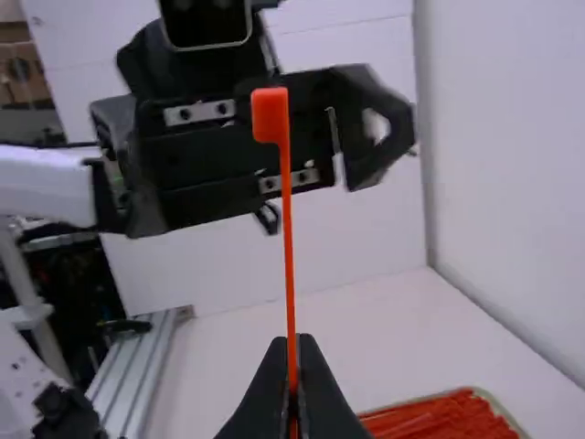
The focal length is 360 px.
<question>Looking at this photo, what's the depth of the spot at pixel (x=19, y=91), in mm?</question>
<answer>I'd say 2156 mm.</answer>
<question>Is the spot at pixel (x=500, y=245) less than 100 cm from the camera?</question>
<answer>Yes</answer>
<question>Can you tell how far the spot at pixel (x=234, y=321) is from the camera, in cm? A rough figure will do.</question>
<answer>Somewhere near 85 cm.</answer>
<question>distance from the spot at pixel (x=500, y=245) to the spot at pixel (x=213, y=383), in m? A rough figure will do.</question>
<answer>Close to 0.60 m.</answer>
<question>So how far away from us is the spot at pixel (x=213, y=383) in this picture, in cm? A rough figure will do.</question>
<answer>It's roughly 66 cm from the lens.</answer>
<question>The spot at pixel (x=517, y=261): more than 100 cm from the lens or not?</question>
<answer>No</answer>
